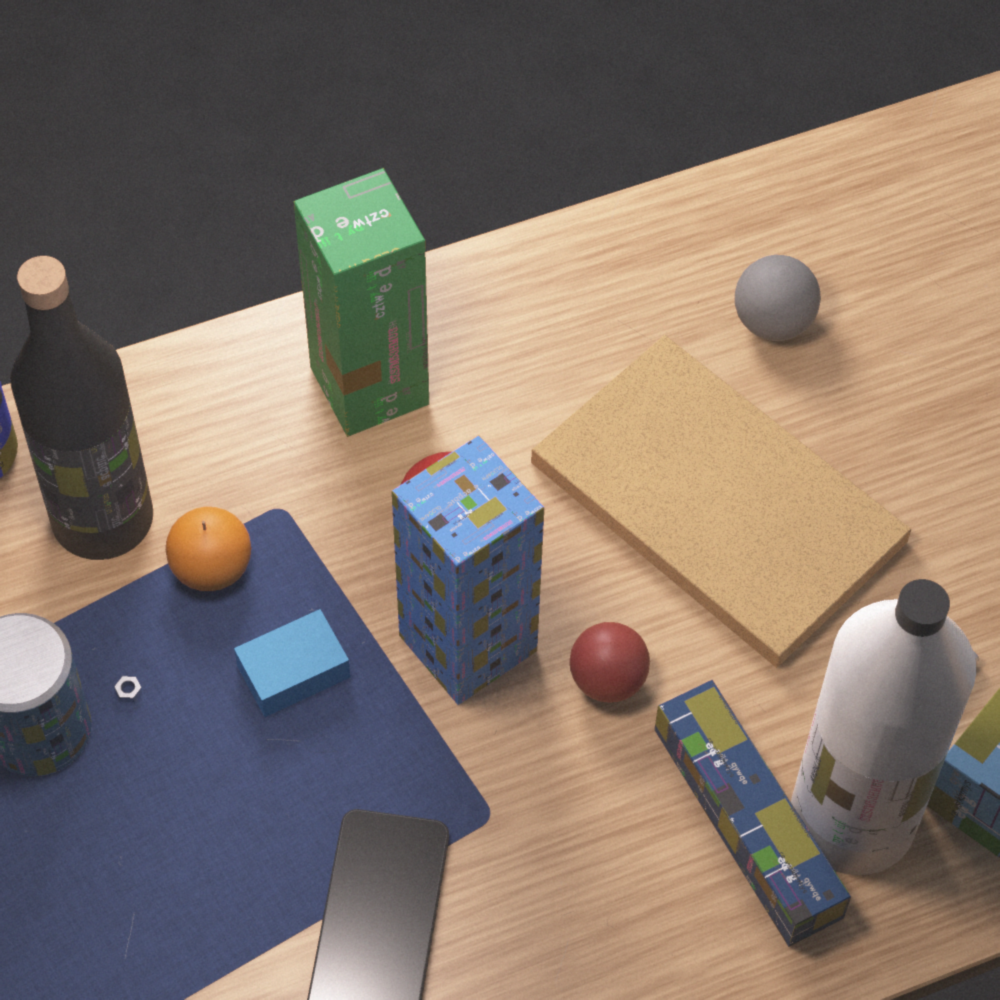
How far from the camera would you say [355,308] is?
5.661 ft

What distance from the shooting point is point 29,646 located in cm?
164.2

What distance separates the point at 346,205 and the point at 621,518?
1.007ft

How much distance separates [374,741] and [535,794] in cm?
12.0

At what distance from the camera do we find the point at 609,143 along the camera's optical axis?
3.14 meters

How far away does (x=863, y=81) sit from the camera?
10.485ft

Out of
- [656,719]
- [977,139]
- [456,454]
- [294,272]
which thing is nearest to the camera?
[456,454]

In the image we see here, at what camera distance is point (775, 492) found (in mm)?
1815

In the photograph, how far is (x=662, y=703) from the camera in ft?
5.59

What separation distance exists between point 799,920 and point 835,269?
0.56 metres

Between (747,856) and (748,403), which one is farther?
(748,403)

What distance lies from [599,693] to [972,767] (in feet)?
0.85

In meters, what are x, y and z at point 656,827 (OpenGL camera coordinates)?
(0.108, -0.226, -1.700)

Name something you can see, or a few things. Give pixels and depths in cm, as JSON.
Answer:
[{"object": "box", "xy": [364, 300], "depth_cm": 172.3}, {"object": "bottle", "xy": [883, 727], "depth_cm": 148.9}]

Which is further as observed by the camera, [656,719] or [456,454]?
[656,719]

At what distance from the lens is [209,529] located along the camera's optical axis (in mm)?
1752

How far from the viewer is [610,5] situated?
3.26 meters

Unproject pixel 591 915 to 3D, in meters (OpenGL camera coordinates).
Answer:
(0.062, -0.281, -1.666)
